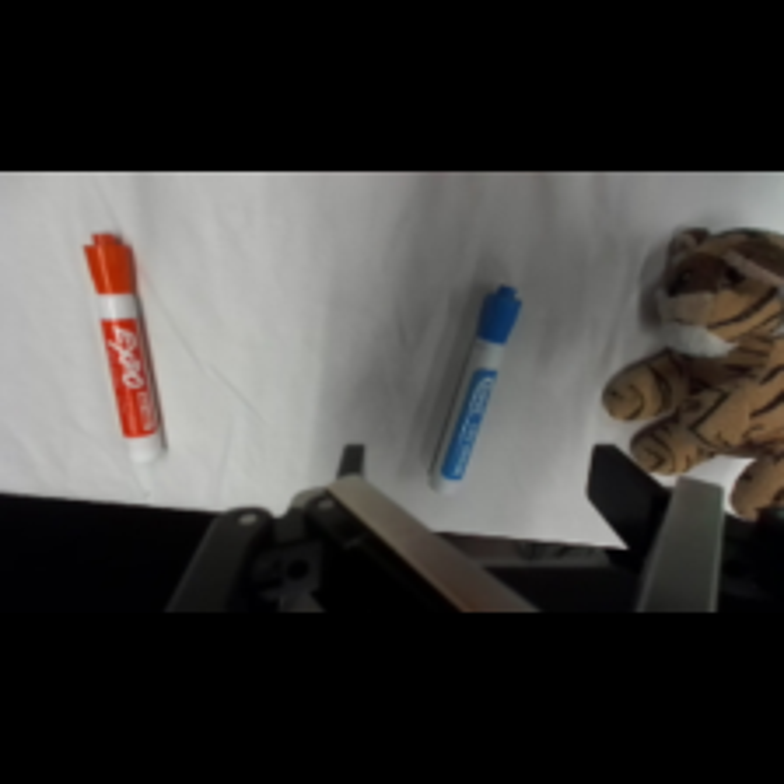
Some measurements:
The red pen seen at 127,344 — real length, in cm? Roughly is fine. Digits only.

13

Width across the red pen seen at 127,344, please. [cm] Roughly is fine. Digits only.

2

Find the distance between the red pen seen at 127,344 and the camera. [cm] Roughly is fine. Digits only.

22

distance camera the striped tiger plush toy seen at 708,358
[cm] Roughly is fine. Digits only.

20

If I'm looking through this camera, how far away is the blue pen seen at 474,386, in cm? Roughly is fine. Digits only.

24

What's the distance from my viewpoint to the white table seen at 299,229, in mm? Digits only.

219

